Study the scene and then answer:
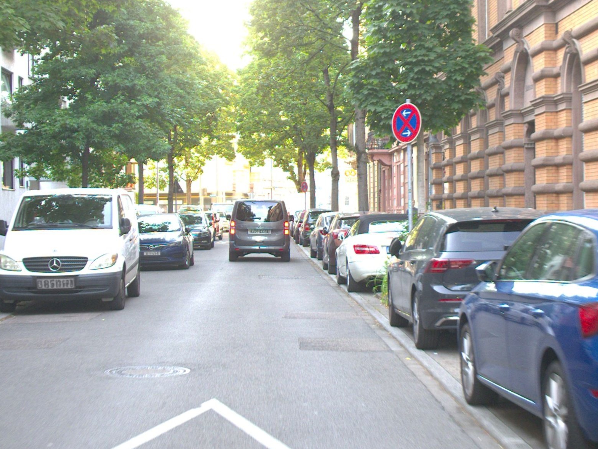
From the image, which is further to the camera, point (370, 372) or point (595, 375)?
point (370, 372)

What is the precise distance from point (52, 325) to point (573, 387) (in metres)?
11.2

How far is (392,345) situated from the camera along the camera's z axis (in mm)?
14425

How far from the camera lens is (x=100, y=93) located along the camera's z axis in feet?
115

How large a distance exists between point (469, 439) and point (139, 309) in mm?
11536

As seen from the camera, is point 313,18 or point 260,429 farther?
point 313,18

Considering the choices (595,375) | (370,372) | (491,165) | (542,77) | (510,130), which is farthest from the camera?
(491,165)

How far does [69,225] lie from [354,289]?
696 cm

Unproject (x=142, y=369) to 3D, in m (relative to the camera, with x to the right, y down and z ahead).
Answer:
(-1.45, 1.34, 12.25)

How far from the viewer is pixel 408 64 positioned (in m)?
21.1

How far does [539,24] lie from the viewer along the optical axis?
3014 cm

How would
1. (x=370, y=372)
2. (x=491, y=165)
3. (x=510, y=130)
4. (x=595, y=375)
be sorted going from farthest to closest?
(x=491, y=165) → (x=510, y=130) → (x=370, y=372) → (x=595, y=375)

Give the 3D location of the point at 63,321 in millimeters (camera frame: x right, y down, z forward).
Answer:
(-3209, 1310, 17932)

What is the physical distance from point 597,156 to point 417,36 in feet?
22.6

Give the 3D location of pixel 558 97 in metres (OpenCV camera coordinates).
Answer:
(5.58, -2.71, 28.37)

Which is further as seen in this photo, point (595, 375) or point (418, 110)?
point (418, 110)

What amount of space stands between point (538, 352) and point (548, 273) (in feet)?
1.77

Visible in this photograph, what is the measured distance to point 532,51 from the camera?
3086 cm

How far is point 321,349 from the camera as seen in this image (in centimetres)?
1403

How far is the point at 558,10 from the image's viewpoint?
28356 mm

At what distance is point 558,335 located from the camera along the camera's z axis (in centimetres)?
731

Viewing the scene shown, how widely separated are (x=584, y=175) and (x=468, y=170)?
17538mm

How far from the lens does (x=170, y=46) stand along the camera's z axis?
117 feet
